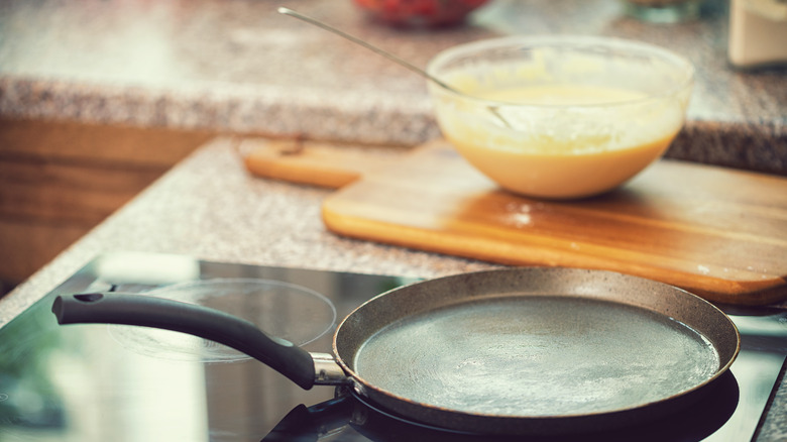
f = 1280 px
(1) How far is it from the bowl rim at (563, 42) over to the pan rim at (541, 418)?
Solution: About 493 millimeters.
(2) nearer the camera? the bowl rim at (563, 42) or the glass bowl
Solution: It's the glass bowl.
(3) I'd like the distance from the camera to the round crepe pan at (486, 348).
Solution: Approximately 835 millimeters.
